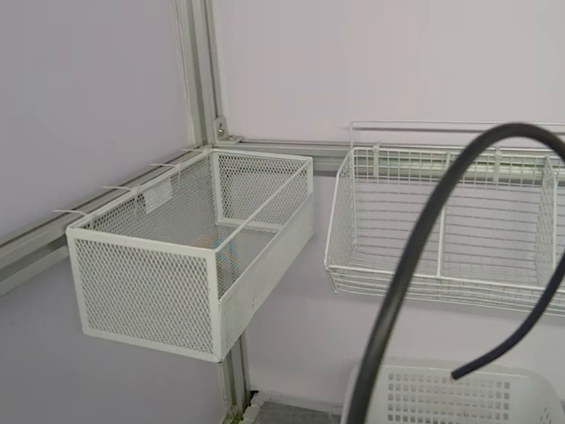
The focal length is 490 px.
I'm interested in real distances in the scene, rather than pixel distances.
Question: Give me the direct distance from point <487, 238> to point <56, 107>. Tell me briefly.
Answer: 504 millimetres

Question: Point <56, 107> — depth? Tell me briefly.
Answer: It's about 471 millimetres away.

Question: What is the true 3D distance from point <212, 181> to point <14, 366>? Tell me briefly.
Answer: Roughly 312 millimetres in a straight line.

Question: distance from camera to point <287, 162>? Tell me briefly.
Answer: That's 638 millimetres.

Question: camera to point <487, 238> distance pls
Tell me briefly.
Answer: It's about 610 millimetres away.

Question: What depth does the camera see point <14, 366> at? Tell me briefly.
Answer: 446 millimetres, roughly.

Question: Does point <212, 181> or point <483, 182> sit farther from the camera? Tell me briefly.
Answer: Looks like point <212, 181>.

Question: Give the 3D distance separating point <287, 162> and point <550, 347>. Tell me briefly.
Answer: It's about 423 millimetres.

